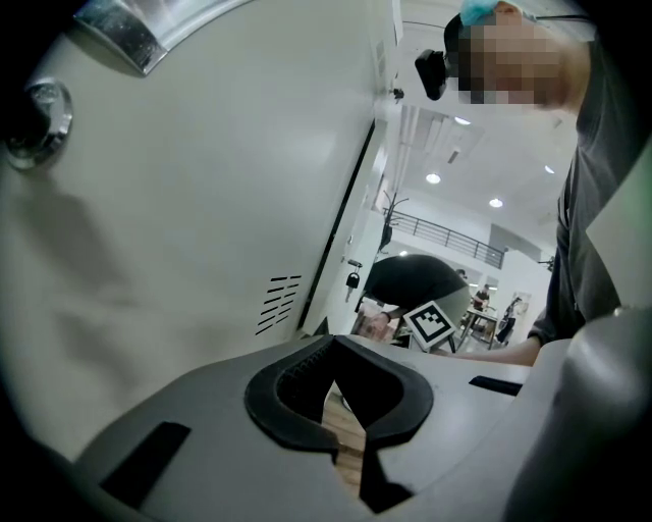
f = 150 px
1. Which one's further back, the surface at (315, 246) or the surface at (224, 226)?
surface at (315, 246)
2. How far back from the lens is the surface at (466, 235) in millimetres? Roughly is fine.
4716
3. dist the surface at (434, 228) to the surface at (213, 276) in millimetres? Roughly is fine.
6657
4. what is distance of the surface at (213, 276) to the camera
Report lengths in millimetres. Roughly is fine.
70
